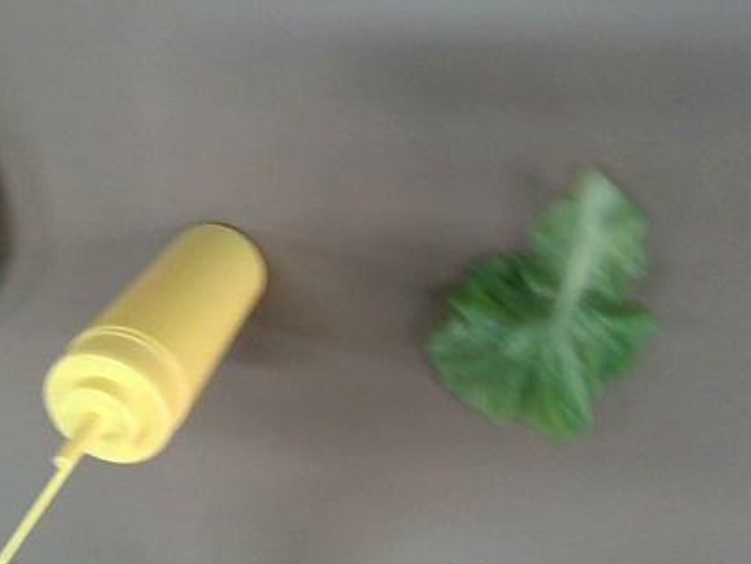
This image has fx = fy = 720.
Prompt: A person faces the camera. To push the yellow squeeze bottle at (125, 383) toward the leaf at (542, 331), which way should they slide it, their right or left?
Response: left

Prompt: Moving leftward in the image from the yellow squeeze bottle at (125, 383), is the gripper heading toward or away from the leaf?
Response: away from

